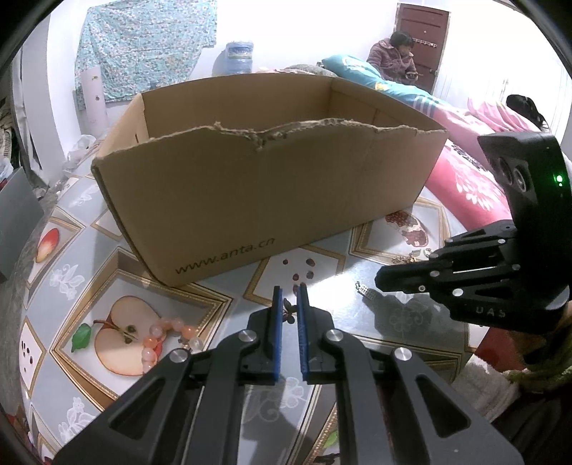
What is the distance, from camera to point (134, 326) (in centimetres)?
12.7

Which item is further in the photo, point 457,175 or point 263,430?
point 457,175

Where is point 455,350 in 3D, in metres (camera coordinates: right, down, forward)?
(0.151, 0.097, 0.134)

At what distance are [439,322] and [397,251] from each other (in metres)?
0.08

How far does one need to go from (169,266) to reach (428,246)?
25.2 centimetres

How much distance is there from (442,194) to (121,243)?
435mm

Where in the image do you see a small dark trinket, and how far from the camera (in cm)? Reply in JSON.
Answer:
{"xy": [289, 312], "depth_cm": 15.4}

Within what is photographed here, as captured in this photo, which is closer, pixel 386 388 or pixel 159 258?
pixel 386 388

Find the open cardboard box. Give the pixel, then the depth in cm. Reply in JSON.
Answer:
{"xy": [271, 193], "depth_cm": 12.8}

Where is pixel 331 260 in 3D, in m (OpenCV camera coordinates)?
(0.040, 0.017, 0.188)

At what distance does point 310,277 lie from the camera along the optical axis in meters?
0.17

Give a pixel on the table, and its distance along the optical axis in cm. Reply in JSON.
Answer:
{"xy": [343, 285], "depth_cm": 17.2}

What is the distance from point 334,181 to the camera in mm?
145

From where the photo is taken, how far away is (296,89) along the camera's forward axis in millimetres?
279

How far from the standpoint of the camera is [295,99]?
0.959ft

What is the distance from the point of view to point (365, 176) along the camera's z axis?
157mm

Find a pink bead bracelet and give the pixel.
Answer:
[168,334]

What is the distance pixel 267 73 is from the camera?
0.24 metres

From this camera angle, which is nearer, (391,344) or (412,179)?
(391,344)

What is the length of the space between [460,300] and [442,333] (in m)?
0.07

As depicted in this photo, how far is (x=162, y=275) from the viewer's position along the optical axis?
0.14 meters
